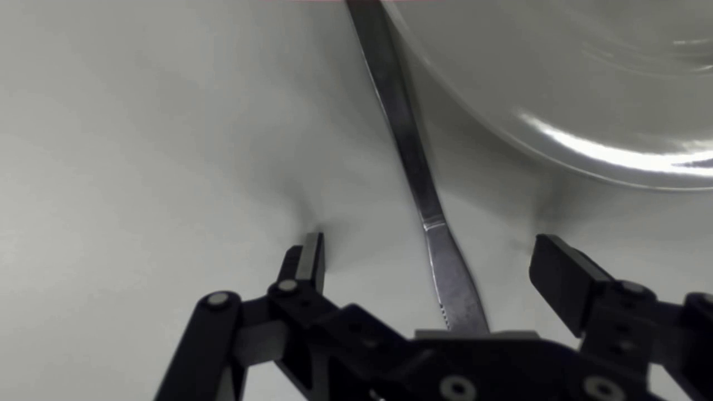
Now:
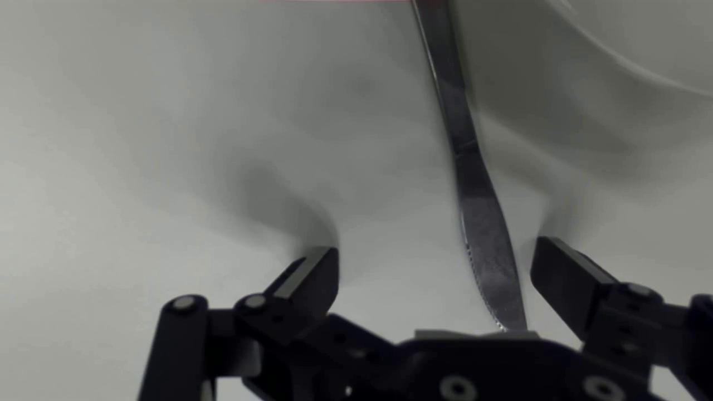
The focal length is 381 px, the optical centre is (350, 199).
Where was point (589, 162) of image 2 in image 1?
[550, 229]
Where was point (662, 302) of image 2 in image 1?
on the gripper
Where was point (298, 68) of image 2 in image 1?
[282, 157]
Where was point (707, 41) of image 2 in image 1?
[640, 133]
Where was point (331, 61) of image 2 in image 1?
[311, 151]
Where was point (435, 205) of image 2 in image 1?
[408, 269]
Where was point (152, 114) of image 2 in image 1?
[159, 198]
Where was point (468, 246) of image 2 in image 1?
[441, 305]
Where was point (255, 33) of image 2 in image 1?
[245, 130]
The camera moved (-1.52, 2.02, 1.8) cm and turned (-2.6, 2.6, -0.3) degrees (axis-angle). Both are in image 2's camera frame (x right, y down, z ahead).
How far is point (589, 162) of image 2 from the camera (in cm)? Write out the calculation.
Match in image 1: (550, 229)
Lens distortion: small
Without the rotation = (550, 229) rotated by (2.6, -2.6, 0.3) degrees = (528, 212)
Parallax in x = 528 - 589 = -61 px
Pixels from centre = 528 - 350 = 178 px
Depth = (focal length * move right - pixels from centre * move ahead) / parallax = (381 * (-1.52) - 178 * 1.8) / (-61) = (-579.12 - 320.4) / (-61) = -899.52 / (-61) = 14.7 cm
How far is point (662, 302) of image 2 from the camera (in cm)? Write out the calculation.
Match in image 1: it moves with the camera, so can't triangulate
Estimated depth ≈ 10.9 cm
